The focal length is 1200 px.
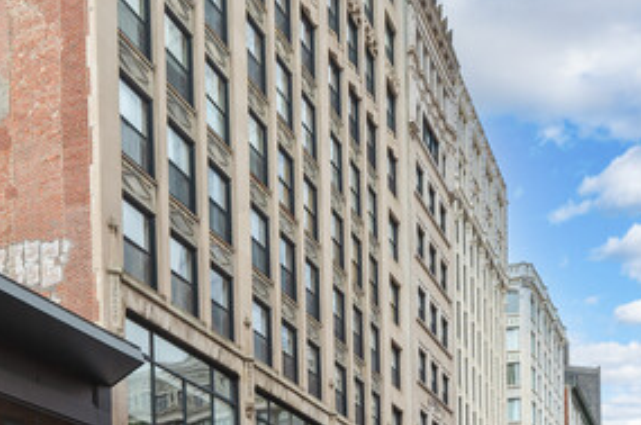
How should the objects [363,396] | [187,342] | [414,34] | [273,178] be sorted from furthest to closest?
[414,34]
[363,396]
[273,178]
[187,342]

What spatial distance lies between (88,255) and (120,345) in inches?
114

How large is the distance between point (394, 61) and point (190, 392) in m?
31.2

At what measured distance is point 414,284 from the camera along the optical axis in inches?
2361

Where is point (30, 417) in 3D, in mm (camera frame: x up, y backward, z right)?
(-4144, -24400, -5862)

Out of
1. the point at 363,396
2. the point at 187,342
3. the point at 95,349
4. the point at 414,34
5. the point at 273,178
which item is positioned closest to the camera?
the point at 95,349

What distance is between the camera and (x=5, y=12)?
29431 millimetres

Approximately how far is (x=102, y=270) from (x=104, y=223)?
1.11m

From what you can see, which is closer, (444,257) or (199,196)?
(199,196)

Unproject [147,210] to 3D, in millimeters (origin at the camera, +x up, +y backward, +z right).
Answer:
(39, -30242, -4297)

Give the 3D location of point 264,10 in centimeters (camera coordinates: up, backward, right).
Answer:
(668, -4063, -184)

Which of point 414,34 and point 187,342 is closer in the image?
point 187,342

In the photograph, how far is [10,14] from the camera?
29406mm

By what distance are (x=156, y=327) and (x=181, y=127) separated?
6.12 metres

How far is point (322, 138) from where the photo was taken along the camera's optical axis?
46.0 m

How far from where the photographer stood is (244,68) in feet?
124

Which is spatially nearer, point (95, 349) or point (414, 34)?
point (95, 349)

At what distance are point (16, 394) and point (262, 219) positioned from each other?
16023 millimetres

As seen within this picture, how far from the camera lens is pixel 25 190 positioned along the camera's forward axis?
28.5 m

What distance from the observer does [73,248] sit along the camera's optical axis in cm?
2772

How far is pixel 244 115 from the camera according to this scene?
37464 millimetres

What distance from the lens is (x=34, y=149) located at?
28510 mm

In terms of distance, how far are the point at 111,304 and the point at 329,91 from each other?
2204 cm
